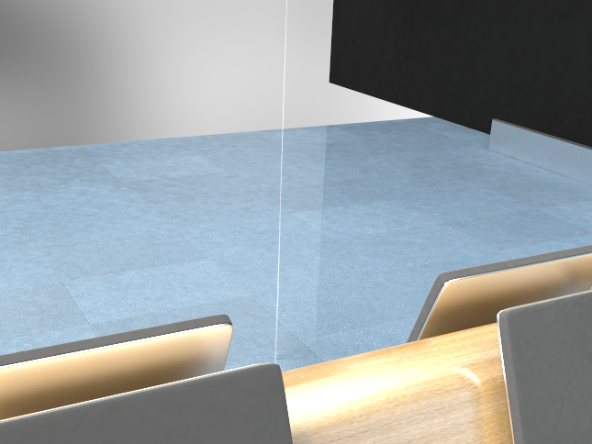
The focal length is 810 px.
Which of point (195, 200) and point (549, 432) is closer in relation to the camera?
point (549, 432)

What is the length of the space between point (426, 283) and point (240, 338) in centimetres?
108

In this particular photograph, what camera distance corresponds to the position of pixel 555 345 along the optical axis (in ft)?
5.14

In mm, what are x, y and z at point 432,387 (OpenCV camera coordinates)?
(257, 311, 1517)

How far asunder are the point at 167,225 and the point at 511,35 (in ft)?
11.9

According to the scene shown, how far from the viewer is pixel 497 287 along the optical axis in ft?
5.82

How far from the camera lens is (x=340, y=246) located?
14.3 ft

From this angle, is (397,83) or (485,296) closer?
(485,296)

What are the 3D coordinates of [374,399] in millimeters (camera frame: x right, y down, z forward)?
(143, 322, 1461)

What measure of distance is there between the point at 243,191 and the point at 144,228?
93 cm

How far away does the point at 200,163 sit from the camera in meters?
5.86

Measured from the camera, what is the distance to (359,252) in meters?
4.29

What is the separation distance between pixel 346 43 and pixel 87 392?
7.96 metres

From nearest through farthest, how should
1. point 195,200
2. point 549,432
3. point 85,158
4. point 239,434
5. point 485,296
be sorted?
point 239,434
point 549,432
point 485,296
point 195,200
point 85,158

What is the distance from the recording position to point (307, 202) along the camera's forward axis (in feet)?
16.7

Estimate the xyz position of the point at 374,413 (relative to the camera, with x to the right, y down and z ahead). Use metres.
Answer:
(0.14, 0.34, 1.45)

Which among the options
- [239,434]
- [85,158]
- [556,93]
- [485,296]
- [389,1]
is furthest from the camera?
[389,1]

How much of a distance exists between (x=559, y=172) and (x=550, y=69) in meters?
0.95

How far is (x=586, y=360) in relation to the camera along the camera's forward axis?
1600 mm

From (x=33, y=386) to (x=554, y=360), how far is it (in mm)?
962

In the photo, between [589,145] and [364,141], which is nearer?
[589,145]

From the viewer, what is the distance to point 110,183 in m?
5.33

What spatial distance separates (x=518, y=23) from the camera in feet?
21.9
